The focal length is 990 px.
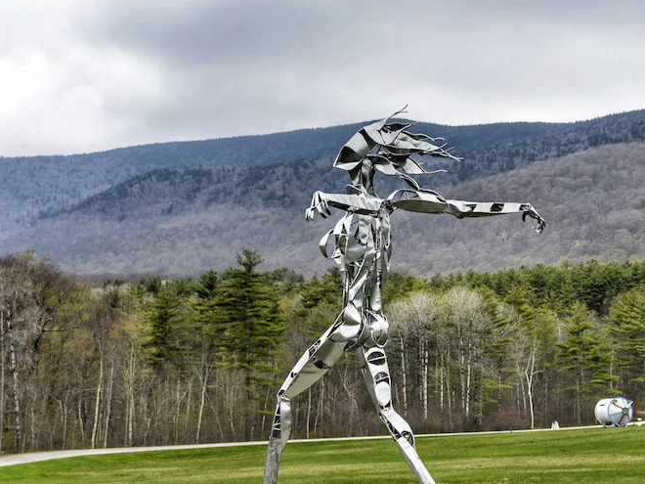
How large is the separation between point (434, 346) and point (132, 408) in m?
23.3

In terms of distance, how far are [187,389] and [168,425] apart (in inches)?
180

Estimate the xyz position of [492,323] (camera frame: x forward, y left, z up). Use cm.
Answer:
(7560, -1310, -628)

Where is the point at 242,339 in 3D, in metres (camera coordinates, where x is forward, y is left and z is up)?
(68.70, 5.47, -6.75)

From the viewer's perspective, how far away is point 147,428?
69.6m

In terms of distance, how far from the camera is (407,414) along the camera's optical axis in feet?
226

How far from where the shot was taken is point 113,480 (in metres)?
36.7

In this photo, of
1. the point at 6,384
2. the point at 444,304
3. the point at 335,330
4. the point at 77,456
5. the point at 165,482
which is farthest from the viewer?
the point at 444,304

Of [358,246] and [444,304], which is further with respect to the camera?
[444,304]

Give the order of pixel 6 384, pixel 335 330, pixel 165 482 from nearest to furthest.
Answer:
1. pixel 335 330
2. pixel 165 482
3. pixel 6 384

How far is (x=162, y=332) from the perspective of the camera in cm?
7407

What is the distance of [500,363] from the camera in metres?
78.1

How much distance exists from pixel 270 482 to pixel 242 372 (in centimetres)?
6041

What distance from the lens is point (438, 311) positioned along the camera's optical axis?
2970 inches

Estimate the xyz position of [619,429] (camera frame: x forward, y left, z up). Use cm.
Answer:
(4898, -1496, -948)

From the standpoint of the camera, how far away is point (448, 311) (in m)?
75.9

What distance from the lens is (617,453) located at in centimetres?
3559

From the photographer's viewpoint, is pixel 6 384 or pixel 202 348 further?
pixel 202 348

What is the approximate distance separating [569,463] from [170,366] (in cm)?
4967

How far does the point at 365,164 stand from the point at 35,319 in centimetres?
5197

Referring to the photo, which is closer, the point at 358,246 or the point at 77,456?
the point at 358,246

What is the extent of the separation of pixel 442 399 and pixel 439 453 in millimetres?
30209

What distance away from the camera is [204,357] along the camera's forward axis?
7489 centimetres
